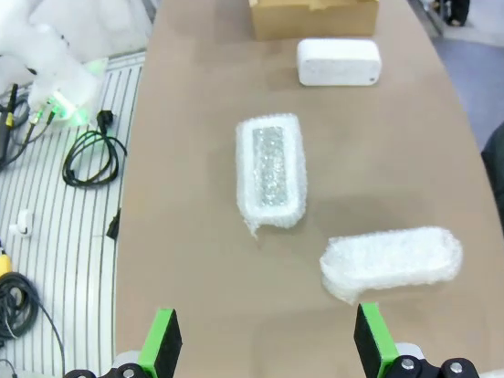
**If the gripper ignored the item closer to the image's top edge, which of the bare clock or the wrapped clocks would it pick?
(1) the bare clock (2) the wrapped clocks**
2

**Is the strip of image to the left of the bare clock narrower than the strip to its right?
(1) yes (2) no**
2

